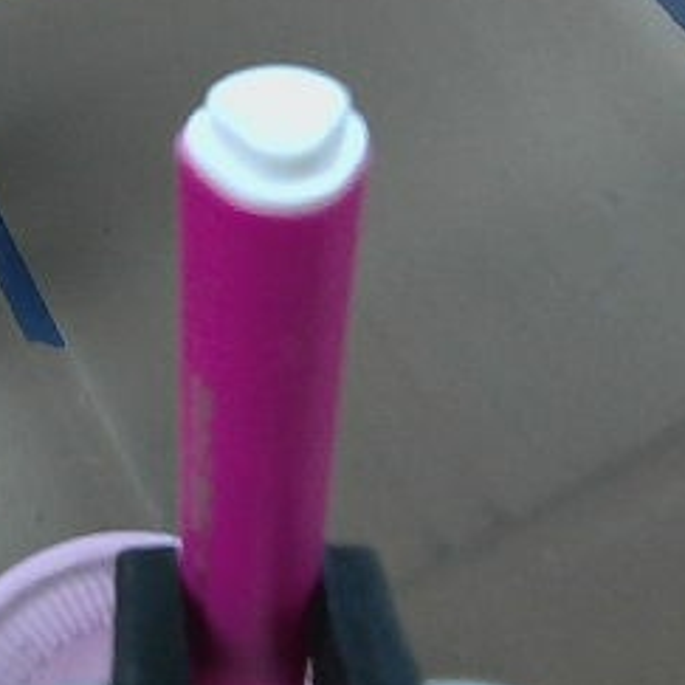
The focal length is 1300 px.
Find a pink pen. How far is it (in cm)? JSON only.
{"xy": [272, 159], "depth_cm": 9.9}
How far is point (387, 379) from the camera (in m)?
0.386
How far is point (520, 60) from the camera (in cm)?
43.2
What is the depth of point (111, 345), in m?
0.393
